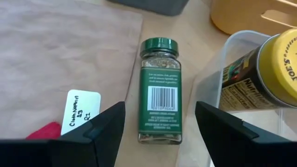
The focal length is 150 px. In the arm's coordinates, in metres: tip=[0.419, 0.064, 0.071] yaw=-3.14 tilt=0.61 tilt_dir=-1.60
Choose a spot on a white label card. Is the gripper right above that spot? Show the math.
White label card: at (81, 111)
Going straight down, the gripper lands at: (158, 111)
Offset right in the picture ≈ -0.082 m
Offset up in the picture ≈ 0.000 m
Picture right, in the arm's axes = (cos(yaw), sin(yaw)) = (cos(-3.14), sin(-3.14)) = (-1.000, -0.002)
Picture up, in the arm's axes = (-sin(yaw), cos(yaw)) = (0.002, -1.000)
Move = offset right × picture right + offset up × picture up = -0.082 × (-1.000, -0.002) + 0.000 × (0.002, -1.000) = (0.082, 0.000) m
Goal = tip + move = (0.419, 0.064) + (0.082, 0.000) = (0.501, 0.064) m
Distance to move = √(0.082² + 0.000²) = 0.082 m
Lined up (within 0.02 m)? 0.082 ≥ 0.02, so no
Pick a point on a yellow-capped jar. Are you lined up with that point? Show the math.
Yellow-capped jar: at (264, 74)
Going straight down, the gripper lands at: (158, 111)
Offset right in the picture ≈ 0.058 m
Offset up in the picture ≈ 0.018 m
Picture right, in the arm's axes = (cos(yaw), sin(yaw)) = (cos(-3.14), sin(-3.14)) = (-1.000, -0.002)
Picture up, in the arm's axes = (-sin(yaw), cos(yaw)) = (0.002, -1.000)
Move = offset right × picture right + offset up × picture up = 0.058 × (-1.000, -0.002) + 0.018 × (0.002, -1.000) = (-0.058, -0.018) m
Goal = tip + move = (0.419, 0.064) + (-0.058, -0.018) = (0.361, 0.046) m
Distance to move = √((-0.058)² + (-0.018)²) = 0.061 m
Lined up (within 0.02 m)? 0.061 ≥ 0.02, so no
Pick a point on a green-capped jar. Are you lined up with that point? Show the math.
Green-capped jar: at (159, 91)
Going straight down, the gripper lands at: (158, 111)
Offset right in the picture ≈ 0.001 m
Offset up in the picture ≈ 0.018 m
Picture right, in the arm's axes = (cos(yaw), sin(yaw)) = (cos(-3.14), sin(-3.14)) = (-1.000, -0.002)
Picture up, in the arm's axes = (-sin(yaw), cos(yaw)) = (0.002, -1.000)
Move = offset right × picture right + offset up × picture up = 0.001 × (-1.000, -0.002) + 0.018 × (0.002, -1.000) = (-0.001, -0.018) m
Goal = tip + move = (0.419, 0.064) + (-0.001, -0.018) = (0.418, 0.046) m
Distance to move = √((-0.001)² + (-0.018)²) = 0.018 m
Lined up (within 0.02 m)? 0.018 < 0.02, so yes
